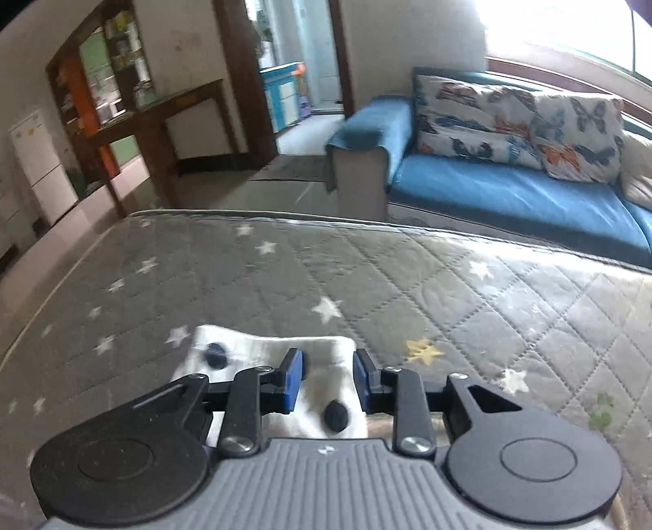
Which one's nearer, the surface at column 305, row 143 or the blue sofa near column 509, row 196? -> the blue sofa near column 509, row 196
Please compare the garment near column 322, row 359 and the surface at column 521, row 232 and say which is nearer to the camera. -> the garment near column 322, row 359
How far off is the surface at column 161, row 97 from whoever took this picture? -> approx. 181.2 cm
From the camera, how far is the surface at column 404, row 234? -> approx. 31.7 cm
Which object lies further away from the lens, the surface at column 181, row 433 or the surface at column 111, row 86? -> the surface at column 111, row 86
What distance separates the surface at column 101, row 334 from the camera? -> approx. 27.1 cm
How far is it from the garment near column 322, row 359 over to the blue sofa near column 509, row 196? -> approx. 102.8 cm
